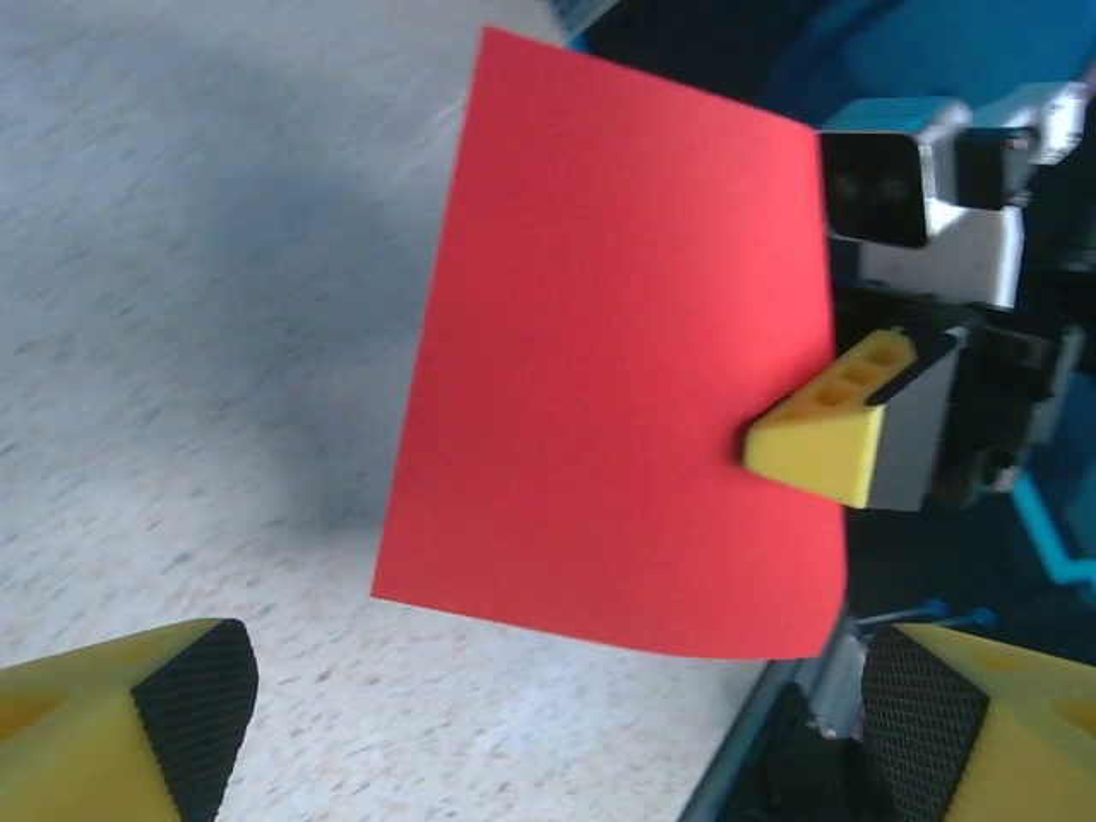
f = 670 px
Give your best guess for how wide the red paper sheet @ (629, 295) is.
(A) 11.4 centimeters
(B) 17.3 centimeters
A
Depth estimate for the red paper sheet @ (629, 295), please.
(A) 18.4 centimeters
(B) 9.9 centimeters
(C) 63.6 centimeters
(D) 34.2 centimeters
A
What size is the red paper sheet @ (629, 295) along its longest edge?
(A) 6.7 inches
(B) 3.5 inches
A
